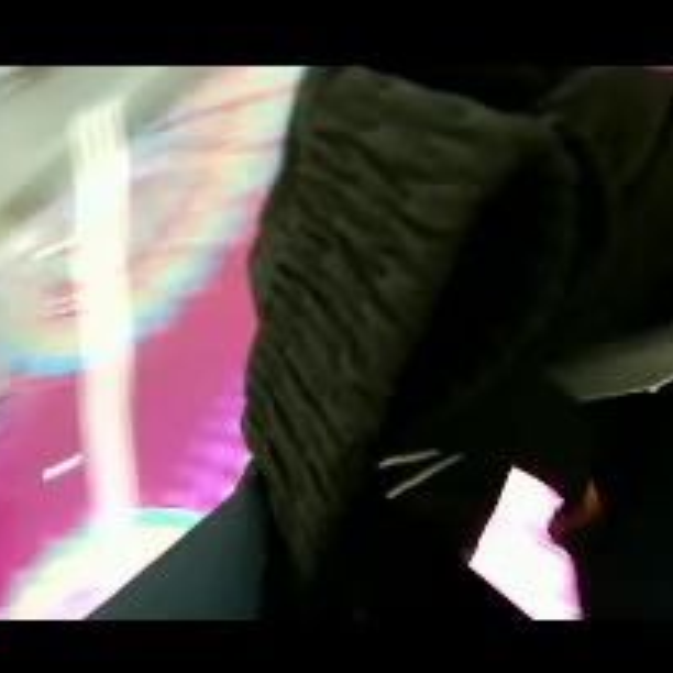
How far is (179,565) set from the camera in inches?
4.38

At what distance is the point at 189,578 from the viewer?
0.106 m

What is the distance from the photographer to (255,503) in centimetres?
13.7

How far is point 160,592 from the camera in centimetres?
10.2

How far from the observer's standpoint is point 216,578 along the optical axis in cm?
10.6

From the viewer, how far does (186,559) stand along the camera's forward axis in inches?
4.43
